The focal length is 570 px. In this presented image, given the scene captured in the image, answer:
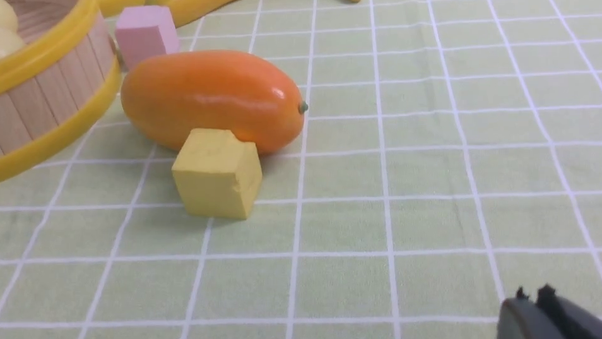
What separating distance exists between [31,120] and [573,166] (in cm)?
31.5

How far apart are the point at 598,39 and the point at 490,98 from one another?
0.105 metres

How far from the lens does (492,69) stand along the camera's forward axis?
1.294 ft

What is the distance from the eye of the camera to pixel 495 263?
0.871ft

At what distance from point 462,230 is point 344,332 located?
0.273ft

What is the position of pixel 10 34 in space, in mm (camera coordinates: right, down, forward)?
(-187, -87, 379)

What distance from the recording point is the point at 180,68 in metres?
0.330

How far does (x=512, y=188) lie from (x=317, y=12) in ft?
0.841

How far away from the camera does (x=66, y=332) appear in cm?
26.6

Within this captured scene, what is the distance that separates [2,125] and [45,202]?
0.171 feet

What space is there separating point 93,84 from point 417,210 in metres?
0.234

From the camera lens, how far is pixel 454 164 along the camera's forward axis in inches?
12.76

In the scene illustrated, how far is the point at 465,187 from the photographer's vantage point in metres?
0.309

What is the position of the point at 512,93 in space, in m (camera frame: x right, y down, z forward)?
(0.136, -0.049, 0.370)

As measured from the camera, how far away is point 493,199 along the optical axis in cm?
29.9

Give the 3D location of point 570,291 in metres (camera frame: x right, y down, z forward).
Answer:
(0.119, 0.054, 0.249)

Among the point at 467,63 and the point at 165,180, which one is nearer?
the point at 165,180

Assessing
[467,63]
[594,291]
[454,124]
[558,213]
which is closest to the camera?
[594,291]

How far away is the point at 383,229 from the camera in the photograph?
29.1cm

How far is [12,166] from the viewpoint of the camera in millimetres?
357

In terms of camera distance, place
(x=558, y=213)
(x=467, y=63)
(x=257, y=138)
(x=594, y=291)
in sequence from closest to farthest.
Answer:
1. (x=594, y=291)
2. (x=558, y=213)
3. (x=257, y=138)
4. (x=467, y=63)

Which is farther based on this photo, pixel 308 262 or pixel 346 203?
pixel 346 203

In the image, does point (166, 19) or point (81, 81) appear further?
point (166, 19)
